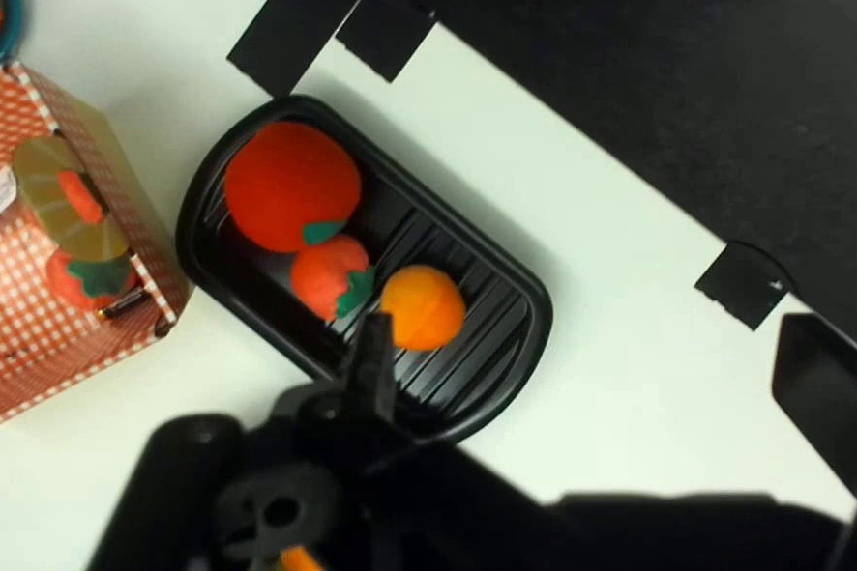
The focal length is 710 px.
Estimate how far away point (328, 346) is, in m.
0.49
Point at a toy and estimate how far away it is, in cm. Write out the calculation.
Position in the image: (293, 175)
Opposite edges: (244, 234), (336, 143)
Size in pixels = sqrt((336 - 244)^2 + (234 - 143)^2) = 129 px
Real size: about 7.9 cm
Depth = focal length * real size / size in pixels = 710 * 7.9 / 129 = 43.5 cm
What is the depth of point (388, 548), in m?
0.10
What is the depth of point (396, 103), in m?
0.48
